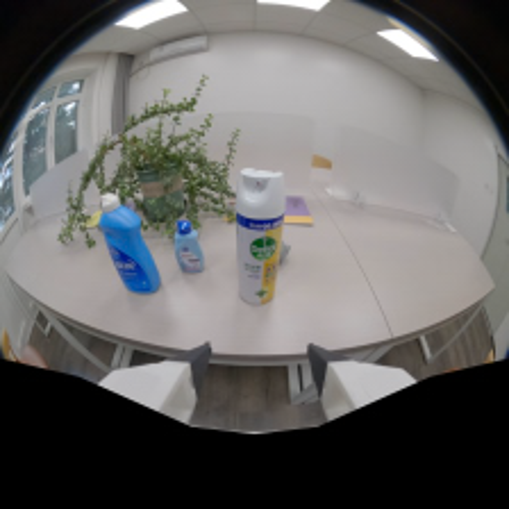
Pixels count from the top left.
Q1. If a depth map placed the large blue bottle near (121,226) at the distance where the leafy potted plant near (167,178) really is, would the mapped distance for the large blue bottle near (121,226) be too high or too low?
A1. too high

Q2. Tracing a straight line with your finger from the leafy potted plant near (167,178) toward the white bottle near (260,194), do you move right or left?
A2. right

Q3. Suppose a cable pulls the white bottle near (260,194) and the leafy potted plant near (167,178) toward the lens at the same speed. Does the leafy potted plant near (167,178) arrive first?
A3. no

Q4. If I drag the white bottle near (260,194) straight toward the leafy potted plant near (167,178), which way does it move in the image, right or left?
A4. left

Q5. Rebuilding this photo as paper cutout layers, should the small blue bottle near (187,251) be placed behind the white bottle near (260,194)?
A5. yes

